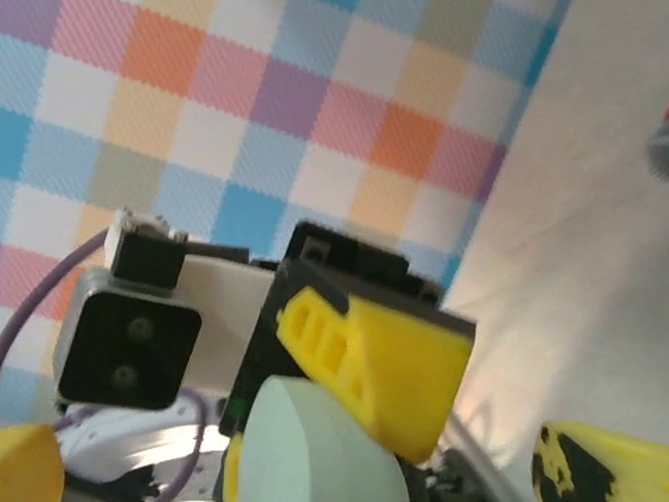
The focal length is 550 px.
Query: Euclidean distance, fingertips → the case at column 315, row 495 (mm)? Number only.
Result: 15
